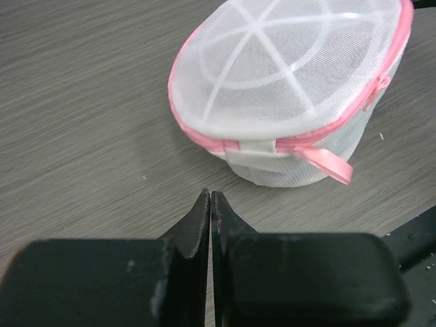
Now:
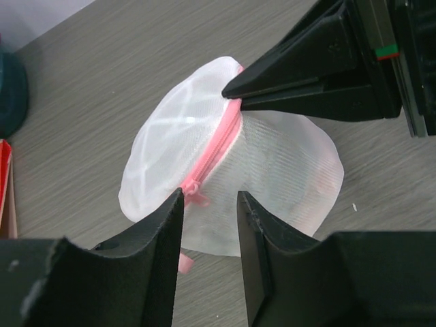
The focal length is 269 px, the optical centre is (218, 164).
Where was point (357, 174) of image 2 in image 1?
[382, 108]
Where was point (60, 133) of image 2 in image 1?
[24, 34]
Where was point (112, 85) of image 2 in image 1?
out of view
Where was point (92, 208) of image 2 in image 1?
[89, 129]
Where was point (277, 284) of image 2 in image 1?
on the gripper
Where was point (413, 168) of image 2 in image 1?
[424, 106]
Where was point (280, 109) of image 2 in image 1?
moved
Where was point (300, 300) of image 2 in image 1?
on the gripper
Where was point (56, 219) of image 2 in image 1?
[32, 141]
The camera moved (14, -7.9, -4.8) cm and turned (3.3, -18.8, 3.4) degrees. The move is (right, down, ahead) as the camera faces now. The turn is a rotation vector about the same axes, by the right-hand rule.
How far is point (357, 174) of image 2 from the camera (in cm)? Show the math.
Match in image 1: (382, 108)
Lens distortion: small
Without the rotation = (382, 108) rotated by (-3.3, 18.8, -3.4) degrees = (531, 93)
Shift in x = 531 - 357 = 174 px
Pixels from centre = 531 - 218 = 313 px
Depth = (focal length * move right - pixels from centre * move ahead) / shift = (269 * 14 - 313 * (-4.8)) / 174 = (3766 - (-1502.4)) / 174 = 5268.4 / 174 = 30.3 cm
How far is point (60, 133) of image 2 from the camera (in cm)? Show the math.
Match in image 1: (24, 34)
Lens distortion: small
Without the rotation = (24, 34) rotated by (-3.3, 18.8, -3.4) degrees = (133, 78)
Shift in x = 133 - 60 = 73 px
Pixels from centre = 133 - 218 = -85 px
Depth = (focal length * move right - pixels from centre * move ahead) / shift = (269 * 14 - (-85) * (-4.8)) / 73 = (3766 - 408) / 73 = 3358 / 73 = 46.0 cm
